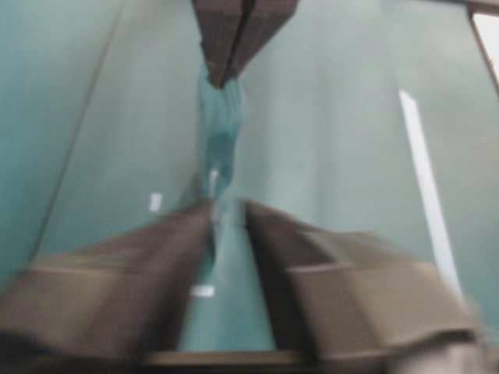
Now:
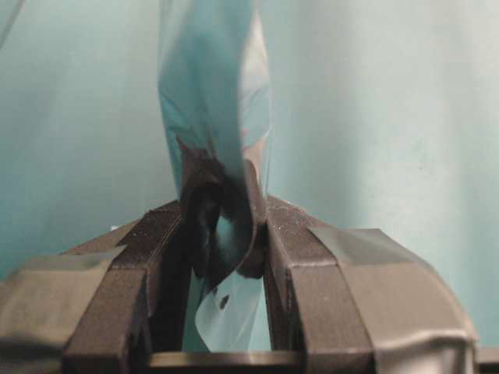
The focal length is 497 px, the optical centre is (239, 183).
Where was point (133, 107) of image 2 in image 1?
[171, 155]
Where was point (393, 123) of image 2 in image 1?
[288, 168]
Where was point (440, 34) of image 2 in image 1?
[317, 129]
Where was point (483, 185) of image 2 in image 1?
[325, 196]
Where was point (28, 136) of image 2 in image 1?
[125, 165]
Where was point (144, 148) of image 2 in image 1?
[176, 172]
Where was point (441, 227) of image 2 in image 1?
[303, 212]
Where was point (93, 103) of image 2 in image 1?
[153, 152]
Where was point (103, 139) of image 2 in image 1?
[158, 168]
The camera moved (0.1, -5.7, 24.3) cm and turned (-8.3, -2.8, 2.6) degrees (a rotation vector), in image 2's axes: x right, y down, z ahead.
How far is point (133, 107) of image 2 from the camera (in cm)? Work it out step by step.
In image 1: (171, 155)
Lens distortion: small
Corrected for the turn = (171, 155) rotated by (8.3, 2.8, -2.6) degrees = (192, 85)
Shift in x = 192 - 133 = 59 px
Pixels from centre = 192 - 239 = -47 px
Depth = (focal length * move right - pixels from centre * move ahead) / shift = (497 * 0.1 - (-47) * 24.3) / 59 = (49.7 - (-1142.1)) / 59 = 1191.8 / 59 = 20.2 cm
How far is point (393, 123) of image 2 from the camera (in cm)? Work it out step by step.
In image 1: (288, 168)
Lens distortion: small
Corrected for the turn = (288, 168) rotated by (8.3, 2.8, -2.6) degrees = (311, 92)
Shift in x = 311 - 393 = -82 px
Pixels from centre = 311 - 239 = 72 px
Depth = (focal length * move right - pixels from centre * move ahead) / shift = (497 * 0.1 - 72 * 24.3) / (-82) = (49.7 - 1749.6) / (-82) = -1699.9 / (-82) = 20.7 cm
